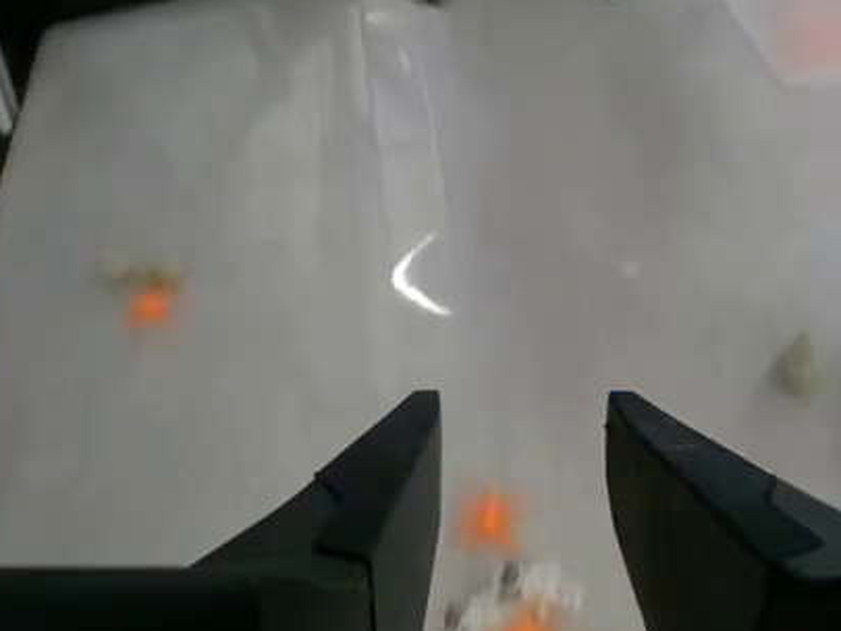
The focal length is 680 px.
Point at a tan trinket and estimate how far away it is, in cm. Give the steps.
Pixel: (792, 368)
Endpoints: (780, 388), (816, 352)
Size in the image = √((816 - 780)² + (388 - 352)²) = 51 px
Actual size ≈ 2.3 cm
Distance = focal length · actual size / size in the image = 680 · 2.3 / 51 = 30.7 cm
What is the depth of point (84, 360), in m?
0.342
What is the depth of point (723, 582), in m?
0.070
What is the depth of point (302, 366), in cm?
32.4
